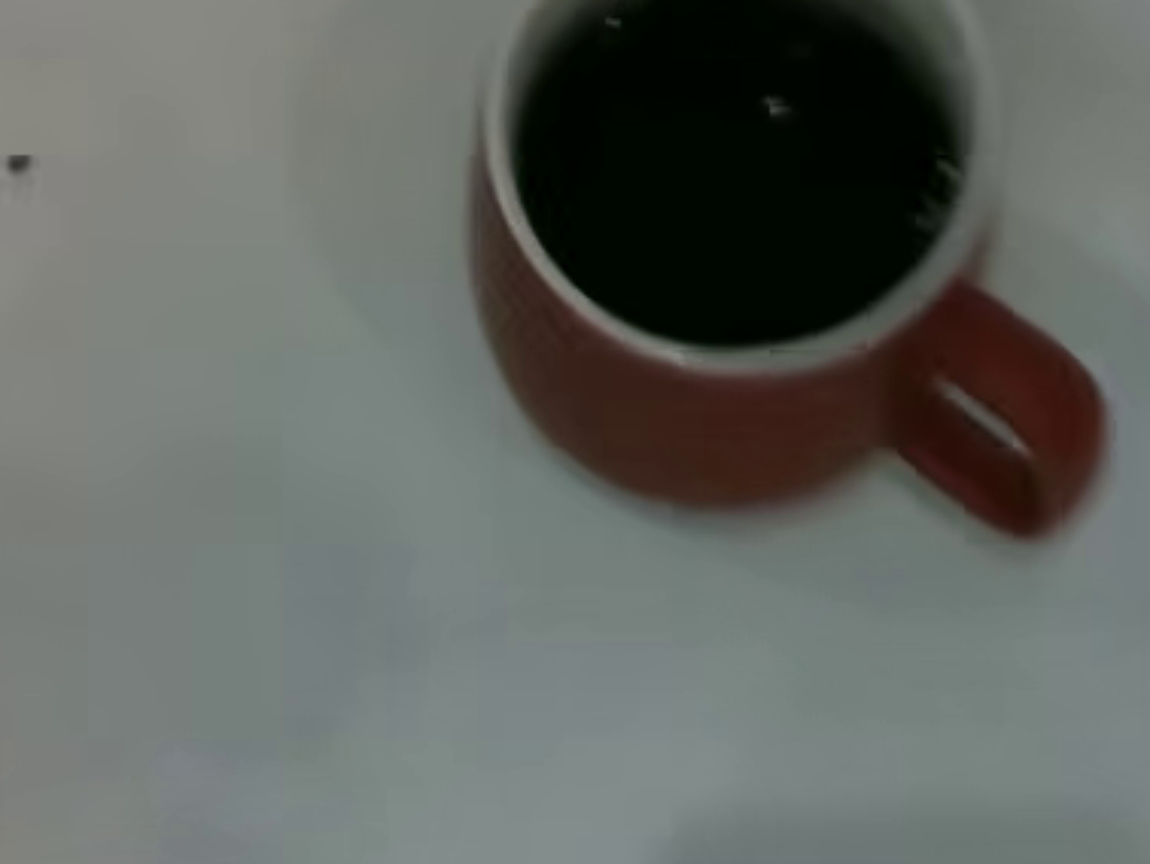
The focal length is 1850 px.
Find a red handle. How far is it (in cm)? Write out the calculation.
Position in the image: (987, 372)
Edge pixels: (944, 491), (1055, 343)
Size in pixels = sqrt((1055 - 944)^2 + (491 - 343)^2) = 185 px
Physical size ≈ 3.6 cm
Depth = focal length * physical size / size in pixels = 1850 * 3.6 / 185 = 36.0 cm
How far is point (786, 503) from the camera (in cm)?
36.5
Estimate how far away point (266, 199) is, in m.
0.373
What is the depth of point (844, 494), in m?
0.370
